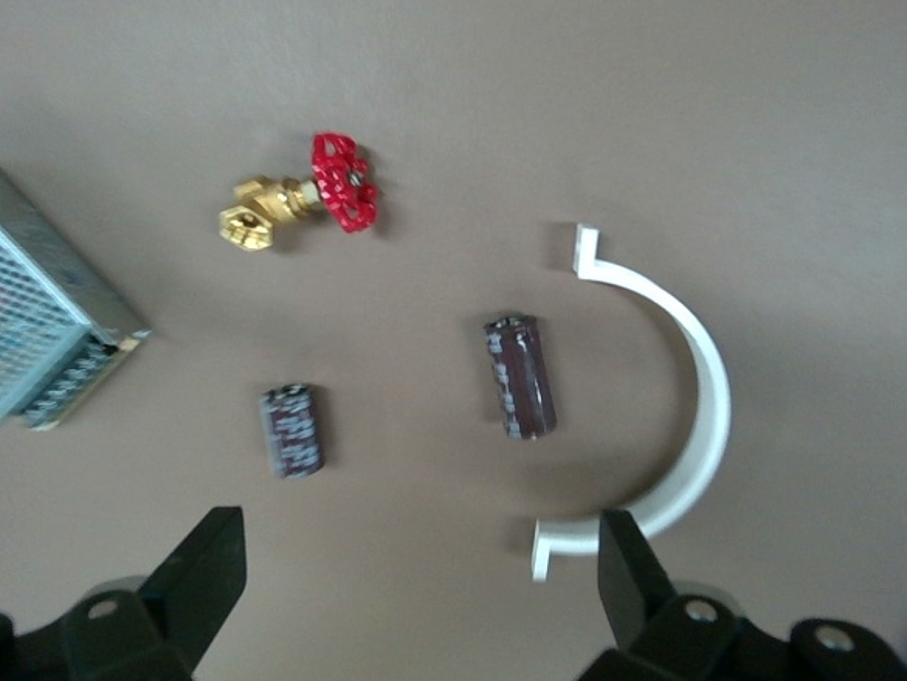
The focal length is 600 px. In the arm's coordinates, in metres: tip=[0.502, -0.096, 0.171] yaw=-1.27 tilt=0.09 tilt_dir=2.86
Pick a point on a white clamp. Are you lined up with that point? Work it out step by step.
White clamp: pixel (712, 405)
Spot straight below the gripper: (457, 370)
Error right in the picture: about 0.137 m
Error up in the picture: about -0.014 m
Picture right, in the arm's axes = (cos(yaw), sin(yaw)) = (cos(-1.27), sin(-1.27)) = (0.296, -0.955)
Picture up, in the arm's axes = (-sin(yaw), cos(yaw)) = (0.955, 0.296)
Move = error right * picture right + error up * picture up = 0.137 * (0.296, -0.955) + (-0.014) * (0.955, 0.296) = (0.027, -0.135) m
New position = tip + move = (0.502, -0.096) + (0.027, -0.135) = (0.529, -0.231) m
Length of the move = sqrt(0.027^2 + (-0.135)^2) = 0.138 m
Lined up (within 0.02 m)? 0.138 >= 0.02, so no
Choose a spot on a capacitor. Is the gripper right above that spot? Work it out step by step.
Capacitor: pixel (520, 374)
Spot straight below the gripper: (457, 370)
Error right in the picture: about 0.035 m
Error up in the picture: about 0.004 m
Picture right, in the arm's axes = (cos(yaw), sin(yaw)) = (cos(-1.27), sin(-1.27)) = (0.296, -0.955)
Picture up, in the arm's axes = (-sin(yaw), cos(yaw)) = (0.955, 0.296)
Move = error right * picture right + error up * picture up = 0.035 * (0.296, -0.955) + 0.004 * (0.955, 0.296) = (0.014, -0.032) m
New position = tip + move = (0.502, -0.096) + (0.014, -0.032) = (0.516, -0.128) m
Length of the move = sqrt(0.014^2 + (-0.032)^2) = 0.035 m
Lined up (within 0.02 m)? 0.035 >= 0.02, so no
